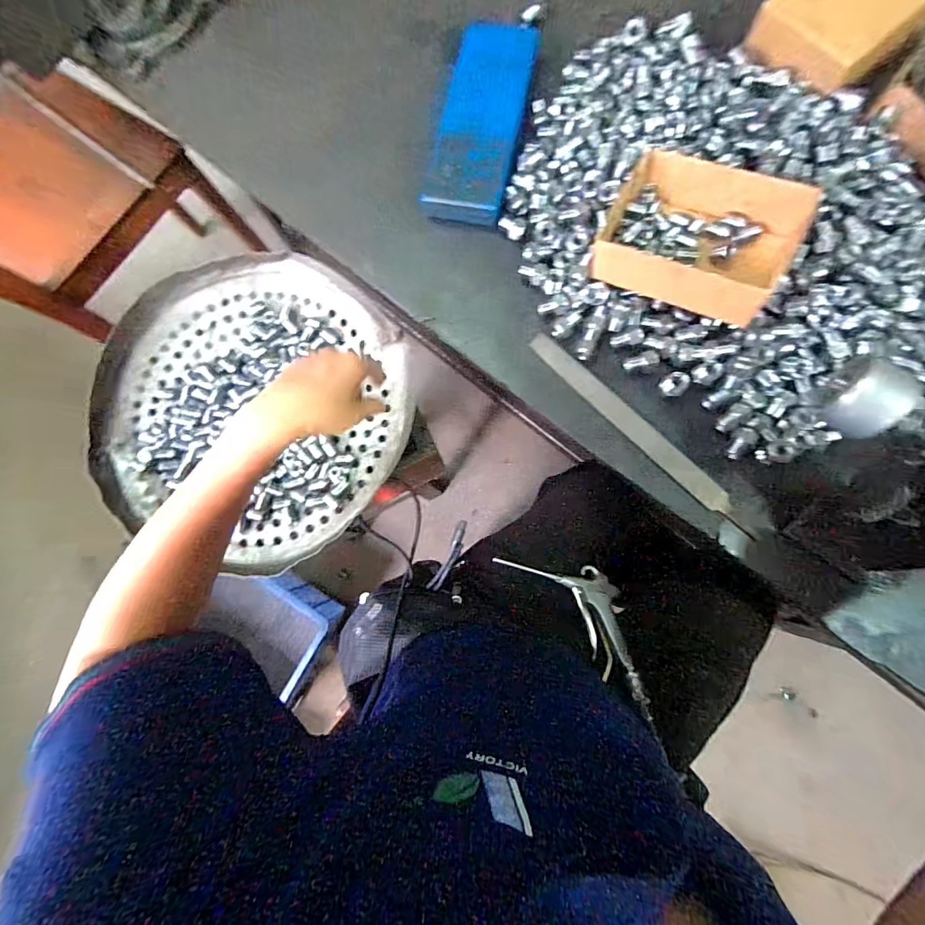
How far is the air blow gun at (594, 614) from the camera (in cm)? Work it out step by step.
Edge pixels: (495, 557), (650, 721)
True size ≈ 28.8 cm
Apparent size = √((650 − 495)² + (721 − 557)²) = 226 px
Focal length ≈ 430 px
Depth = focal length × true size ÷ apparent size = 430 × 28.8 ÷ 226 = 54.8 cm
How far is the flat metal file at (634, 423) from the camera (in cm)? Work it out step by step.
Edge pixels: (528, 344), (768, 527)
True size ≈ 31.0 cm
Apparent size = √((768 − 528)² + (527 − 344)²) = 302 px
Depth = focal length × true size ÷ apparent size = 430 × 31.0 ÷ 302 = 44.1 cm
